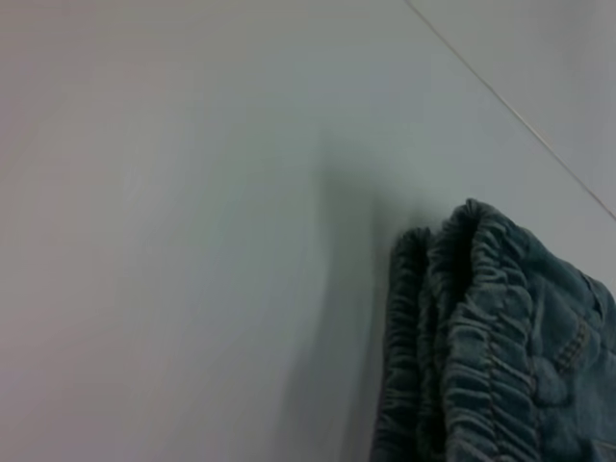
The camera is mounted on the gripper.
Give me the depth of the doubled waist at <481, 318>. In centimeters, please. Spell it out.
Twenty-one centimetres
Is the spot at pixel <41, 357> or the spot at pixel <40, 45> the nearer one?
The spot at pixel <41, 357>
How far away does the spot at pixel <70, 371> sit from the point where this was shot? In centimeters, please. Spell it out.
Fourteen centimetres
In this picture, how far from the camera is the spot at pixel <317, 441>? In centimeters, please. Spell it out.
Nineteen centimetres
